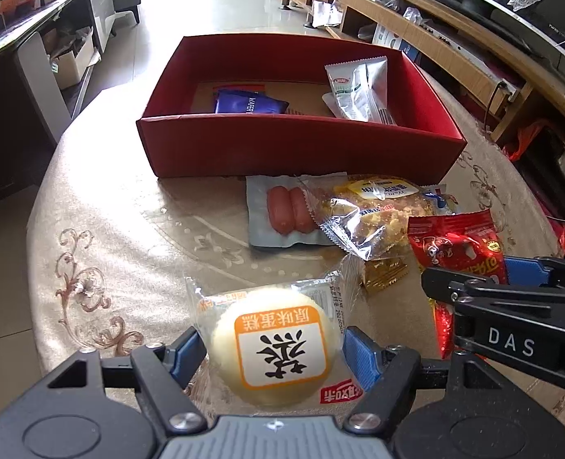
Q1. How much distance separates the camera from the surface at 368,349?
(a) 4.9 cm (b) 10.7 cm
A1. (b) 10.7 cm

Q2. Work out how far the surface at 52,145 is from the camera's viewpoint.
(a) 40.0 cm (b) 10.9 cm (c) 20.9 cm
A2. (a) 40.0 cm

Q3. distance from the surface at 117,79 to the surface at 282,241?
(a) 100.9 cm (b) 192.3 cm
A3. (a) 100.9 cm

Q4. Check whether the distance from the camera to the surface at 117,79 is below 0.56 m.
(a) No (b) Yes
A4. (a) No

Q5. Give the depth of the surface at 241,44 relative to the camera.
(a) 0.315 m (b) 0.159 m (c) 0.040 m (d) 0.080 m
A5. (a) 0.315 m

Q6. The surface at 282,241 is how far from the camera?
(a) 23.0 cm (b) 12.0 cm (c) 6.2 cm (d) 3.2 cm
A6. (a) 23.0 cm

